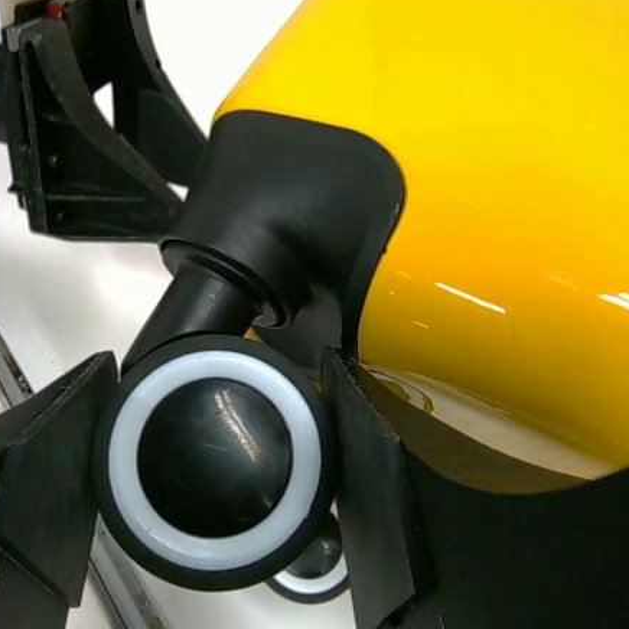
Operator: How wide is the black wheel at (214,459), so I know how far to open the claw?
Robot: ~50 mm
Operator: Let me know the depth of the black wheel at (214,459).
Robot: ~117 mm
